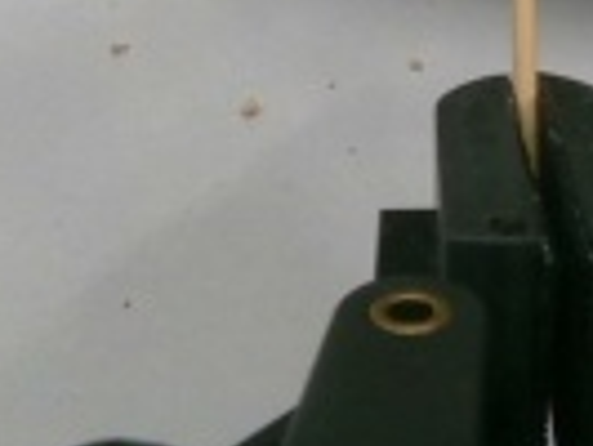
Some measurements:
What distance separates the point at (73, 176) from the camera? Round it. 6 inches
camera to the point at (251, 269) distance pls
Round it. 5 inches
More than 8 inches between the camera and the point at (305, 211)? Write 1 for yes and 0 for no. 0
What's the camera depth reading for the point at (202, 238)? Round it. 5 inches
How far away from the viewer does the point at (24, 309) sit? Round it. 5 inches
The point at (144, 51) is how far from the camera? Round it. 6 inches
does the camera sit more than 1.6 inches from the point at (483, 390)
Write 1 for yes and 0 for no. 1
